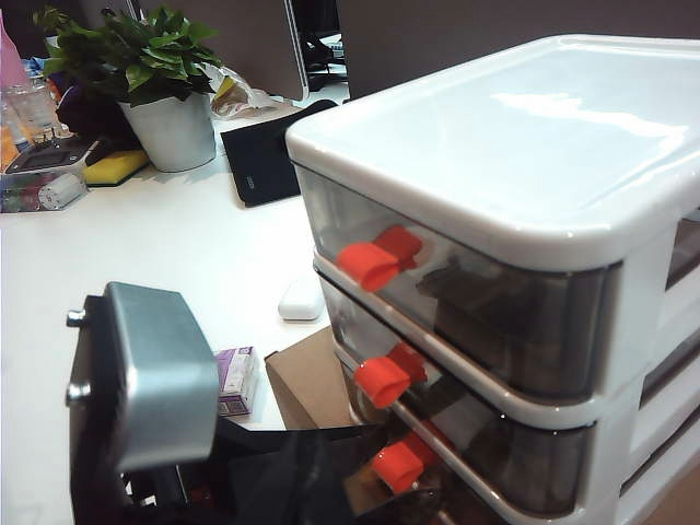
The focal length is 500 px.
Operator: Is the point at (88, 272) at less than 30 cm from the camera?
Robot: no
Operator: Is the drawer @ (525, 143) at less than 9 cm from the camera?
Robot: no
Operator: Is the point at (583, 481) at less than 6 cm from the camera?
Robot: no
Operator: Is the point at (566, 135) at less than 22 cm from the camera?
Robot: yes
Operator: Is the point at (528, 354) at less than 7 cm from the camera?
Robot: no
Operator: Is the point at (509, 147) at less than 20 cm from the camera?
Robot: yes
